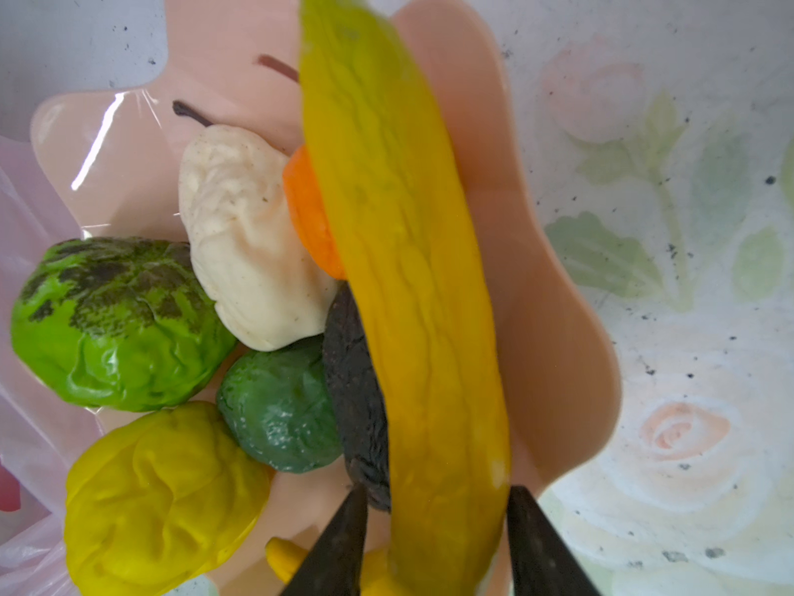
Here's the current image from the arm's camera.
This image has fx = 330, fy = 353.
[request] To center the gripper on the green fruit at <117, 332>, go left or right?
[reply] left
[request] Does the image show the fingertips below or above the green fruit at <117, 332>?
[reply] below
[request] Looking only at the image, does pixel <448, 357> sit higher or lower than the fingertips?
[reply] higher
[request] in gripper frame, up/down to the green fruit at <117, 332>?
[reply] up by 30 millimetres
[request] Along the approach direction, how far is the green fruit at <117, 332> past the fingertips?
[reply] 43 millimetres
